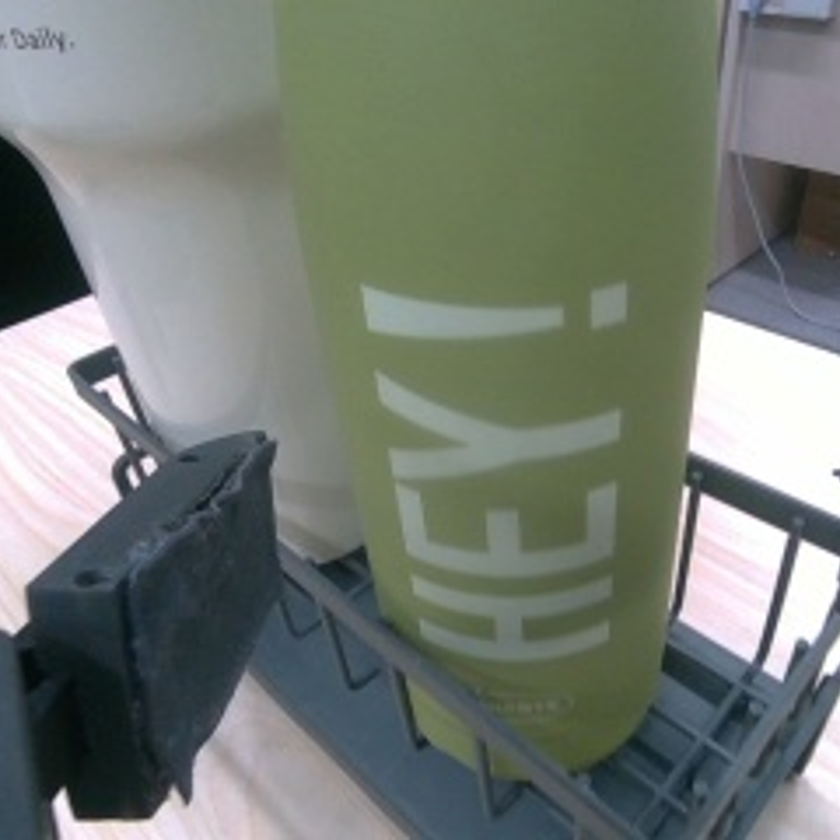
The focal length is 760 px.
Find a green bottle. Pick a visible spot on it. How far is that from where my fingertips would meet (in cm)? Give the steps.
Where the fingertips would meet: at (549, 464), depth ≈ 11.2 cm
Green bottle: at (502, 120), depth ≈ 9.2 cm
Forward = object depth − fingertip depth = 9.2 − 11.2 = -2.0 cm
Right of the fingertips ≈ -0.7 cm
Down from the fingertips ≈ -4.3 cm
Distance = √(forward² + right² + down²) = √((-2.0)² + (-0.7)² + (-4.3)²) = 4.8 cm
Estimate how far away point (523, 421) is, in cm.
11.5
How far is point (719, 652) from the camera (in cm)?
22.4
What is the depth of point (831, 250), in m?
1.956
